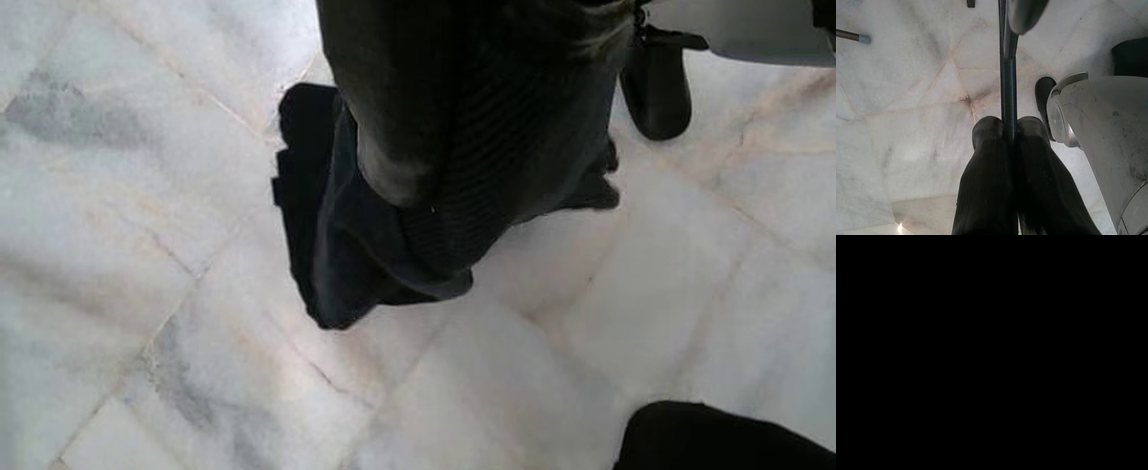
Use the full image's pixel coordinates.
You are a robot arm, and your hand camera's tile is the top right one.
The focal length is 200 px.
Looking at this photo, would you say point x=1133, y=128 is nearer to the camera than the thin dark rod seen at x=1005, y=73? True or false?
False
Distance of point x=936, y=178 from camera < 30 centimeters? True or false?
False
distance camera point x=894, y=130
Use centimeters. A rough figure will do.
Approximately 66 centimeters.
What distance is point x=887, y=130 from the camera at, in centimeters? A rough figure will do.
Close to 66 centimeters.
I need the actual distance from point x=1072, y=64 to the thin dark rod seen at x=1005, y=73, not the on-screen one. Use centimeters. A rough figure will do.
Somewhere around 55 centimeters.
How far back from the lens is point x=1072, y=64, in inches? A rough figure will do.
Depth: 22 inches.
